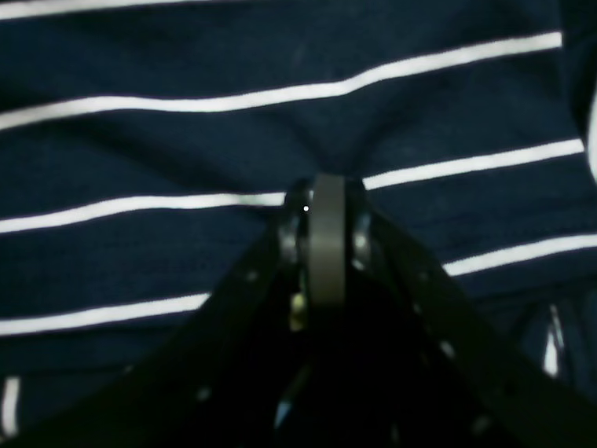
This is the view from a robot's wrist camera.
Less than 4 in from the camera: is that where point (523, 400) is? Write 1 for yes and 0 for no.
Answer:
1
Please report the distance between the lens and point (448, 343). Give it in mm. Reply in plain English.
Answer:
Point (448, 343) sits 62 mm from the camera.
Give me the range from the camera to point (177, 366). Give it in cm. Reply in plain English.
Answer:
In this image, the depth of point (177, 366) is roughly 6.3 cm.
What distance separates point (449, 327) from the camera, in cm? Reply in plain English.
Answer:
Measured from the camera, point (449, 327) is 6.6 cm away.
